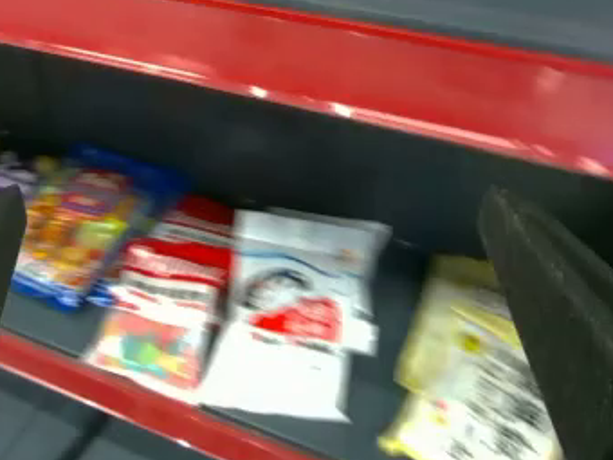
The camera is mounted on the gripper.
Find the distance between the surface at (489, 33) and the camera. Use cm. Tell me briefly.
=> 25.6 cm or so.
Which is closer to where the photo was taken from, the surface at (168, 230) or the surface at (240, 314)? Answer in a sentence.
=> That would be the surface at (240, 314).
How much distance separates the camera from the surface at (567, 148) in cm? Answer in a sentence.
=> Its depth is about 26.1 cm.
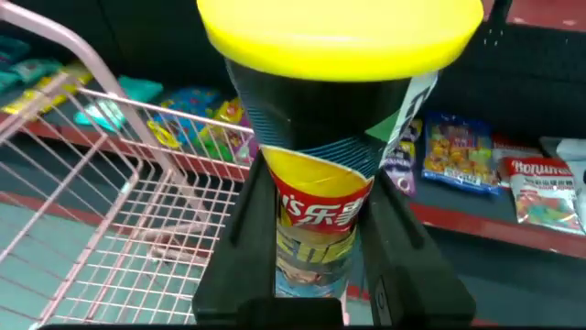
Find the distance between the surface at (205, 82) and the camera. Use cm. Tell me briefly.
=> 89.3 cm or so.
Which is closer to where the photo was taken from, the surface at (297, 287) or the surface at (512, 273)? Answer in a sentence.
=> That would be the surface at (297, 287).
How much distance separates the camera from the surface at (549, 76) in cm? Answer in a sentence.
=> Its depth is about 66.8 cm.
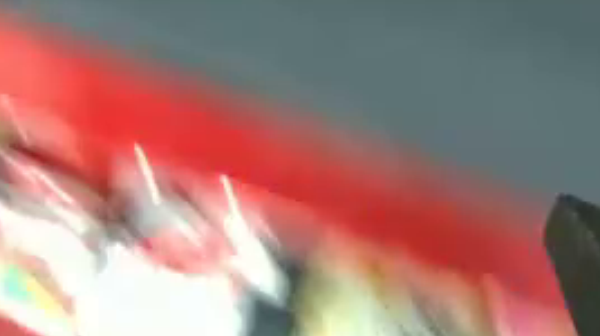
Find the distance between the surface at (148, 106) and the camera. Use cm. Tell me briefly.
=> 26.2 cm or so.
Which is closer to where the photo was taken from, the surface at (301, 290) or the surface at (587, 296)? Answer in a sentence.
=> That would be the surface at (587, 296).
How much distance separates the camera from the surface at (457, 276) in cm? Answer in a sentence.
=> Its depth is about 26.2 cm.
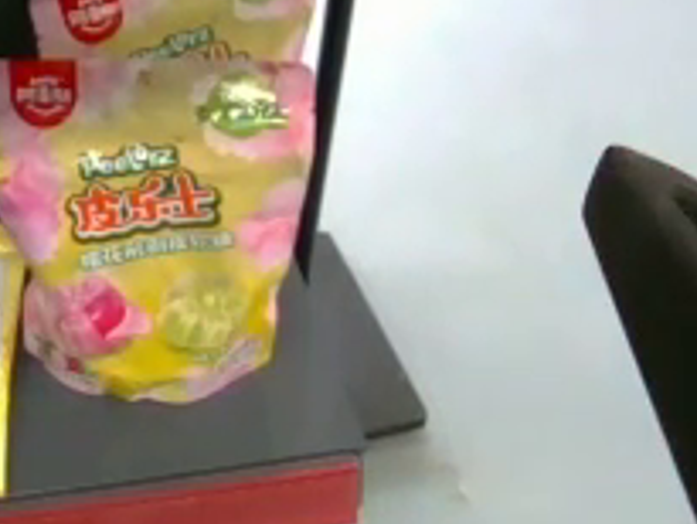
Find the distance between the surface at (192, 69) and the camera. Use cm. Tell me briefly.
=> 57.9 cm or so.
Which is closer to where the photo was taken from, the surface at (270, 335) or the surface at (651, 134)? Answer in a sentence.
=> That would be the surface at (270, 335).
How much distance separates the camera from the surface at (586, 427) in cm? Answer in a sentence.
=> Its depth is about 140.7 cm.
